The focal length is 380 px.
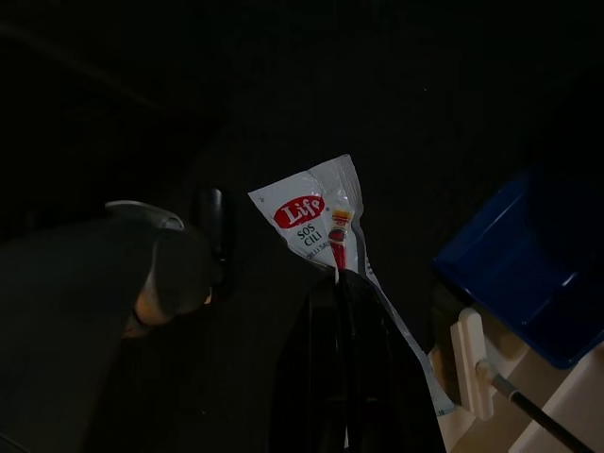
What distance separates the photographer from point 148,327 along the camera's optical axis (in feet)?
0.84

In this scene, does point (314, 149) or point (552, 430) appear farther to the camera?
point (314, 149)

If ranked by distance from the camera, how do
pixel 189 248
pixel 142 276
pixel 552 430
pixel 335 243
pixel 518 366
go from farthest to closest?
pixel 518 366, pixel 552 430, pixel 189 248, pixel 142 276, pixel 335 243

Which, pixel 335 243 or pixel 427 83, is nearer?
pixel 335 243

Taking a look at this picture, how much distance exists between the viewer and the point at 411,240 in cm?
61.7

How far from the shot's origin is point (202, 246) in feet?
1.15

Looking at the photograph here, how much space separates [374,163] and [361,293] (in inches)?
20.93

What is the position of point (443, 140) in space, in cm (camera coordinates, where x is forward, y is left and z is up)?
(60.4, -22.4, 13.1)

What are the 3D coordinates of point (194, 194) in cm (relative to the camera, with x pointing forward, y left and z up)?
(59.4, 16.9, 4.3)

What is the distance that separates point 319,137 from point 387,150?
0.361ft

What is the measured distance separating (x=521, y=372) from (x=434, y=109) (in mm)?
415

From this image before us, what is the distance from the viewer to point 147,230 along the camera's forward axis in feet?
0.82

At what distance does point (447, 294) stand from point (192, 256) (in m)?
0.44

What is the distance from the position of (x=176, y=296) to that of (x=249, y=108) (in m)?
0.39

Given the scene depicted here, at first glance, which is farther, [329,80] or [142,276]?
[329,80]

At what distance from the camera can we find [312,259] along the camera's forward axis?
0.403ft

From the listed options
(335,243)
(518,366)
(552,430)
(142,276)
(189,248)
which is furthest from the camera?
(518,366)

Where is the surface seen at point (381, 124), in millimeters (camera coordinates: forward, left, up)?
(596, -124, 154)

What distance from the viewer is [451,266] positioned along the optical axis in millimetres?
608

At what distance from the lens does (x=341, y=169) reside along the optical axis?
0.13 m

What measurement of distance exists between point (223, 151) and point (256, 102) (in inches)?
3.56

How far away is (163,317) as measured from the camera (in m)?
0.25

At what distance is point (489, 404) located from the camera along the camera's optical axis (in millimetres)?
462
